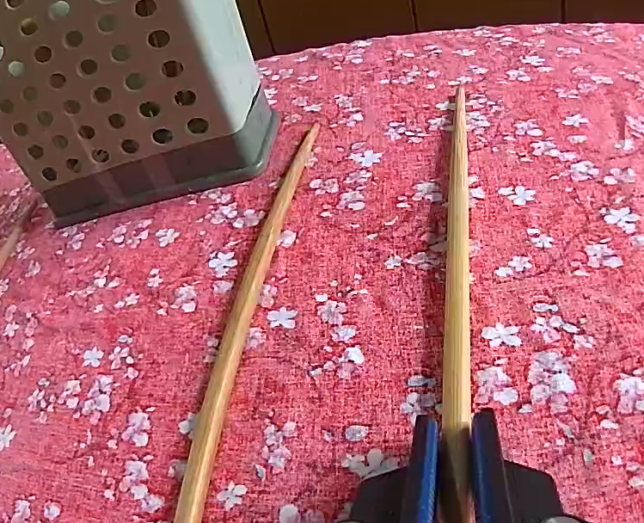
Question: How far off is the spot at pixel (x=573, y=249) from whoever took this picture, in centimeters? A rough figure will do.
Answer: 16

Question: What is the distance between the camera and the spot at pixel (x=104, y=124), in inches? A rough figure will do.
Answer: 9

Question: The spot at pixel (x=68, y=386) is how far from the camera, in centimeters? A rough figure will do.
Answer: 18

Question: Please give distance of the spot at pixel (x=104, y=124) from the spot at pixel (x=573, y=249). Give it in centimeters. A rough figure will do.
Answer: 20

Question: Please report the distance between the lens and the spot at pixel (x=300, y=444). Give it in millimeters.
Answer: 136

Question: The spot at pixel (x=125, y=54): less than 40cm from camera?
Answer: yes

